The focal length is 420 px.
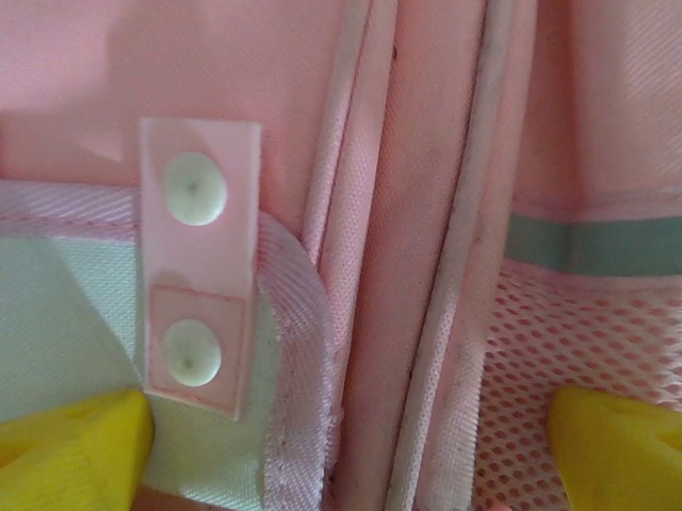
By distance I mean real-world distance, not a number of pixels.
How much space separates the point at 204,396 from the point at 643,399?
0.088m

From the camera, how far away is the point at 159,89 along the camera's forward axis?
0.295 feet

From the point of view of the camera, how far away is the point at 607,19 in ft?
0.254

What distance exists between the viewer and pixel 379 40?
0.079 m

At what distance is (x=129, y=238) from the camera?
91 mm

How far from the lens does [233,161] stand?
3.20 inches

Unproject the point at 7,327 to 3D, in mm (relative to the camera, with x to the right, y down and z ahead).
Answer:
(-78, 17, 97)

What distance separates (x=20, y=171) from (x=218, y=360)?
65mm

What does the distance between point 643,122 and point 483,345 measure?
52mm

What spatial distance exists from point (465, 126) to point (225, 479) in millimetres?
89

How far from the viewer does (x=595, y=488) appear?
0.252 ft

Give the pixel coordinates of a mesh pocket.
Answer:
(554,341)

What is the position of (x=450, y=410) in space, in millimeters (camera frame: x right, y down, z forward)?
(22, 31, 83)

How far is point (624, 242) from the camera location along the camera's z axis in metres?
0.082

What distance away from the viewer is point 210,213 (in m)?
0.083
